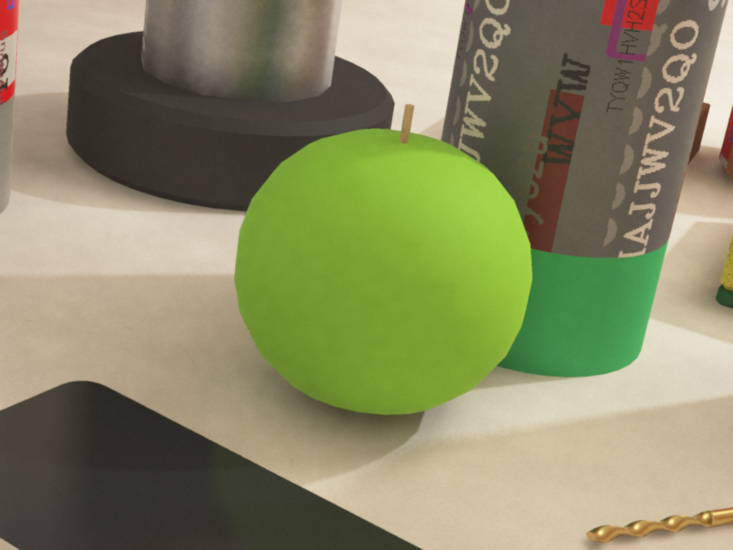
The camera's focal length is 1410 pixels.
> Estimate depth: the spot at pixel (515, 27).
(1) 205 millimetres (2) 1486 millimetres (3) 768 millimetres (4) 397 millimetres
(4)
> Is the spot at pixel (728, 11) more remote from the camera than the spot at pixel (334, 143)?
(1) Yes (2) No
(1)
> How far does the spot at pixel (515, 27) sit from the spot at pixel (141, 24)?
(1) 859 millimetres (2) 572 millimetres (3) 381 millimetres
(3)
> Estimate the camera's range to the spot at pixel (481, 321).
(1) 164 millimetres (2) 360 millimetres (3) 75 millimetres
(2)
> Tell me the distance from the viewpoint to the spot at pixel (141, 24).
(1) 188 millimetres (2) 738 millimetres (3) 372 millimetres (4) 1462 millimetres
(2)
> What's the distance to the spot at pixel (252, 462) from the camera position?
(1) 3183 millimetres (2) 345 millimetres (3) 723 millimetres (4) 1517 millimetres
(2)
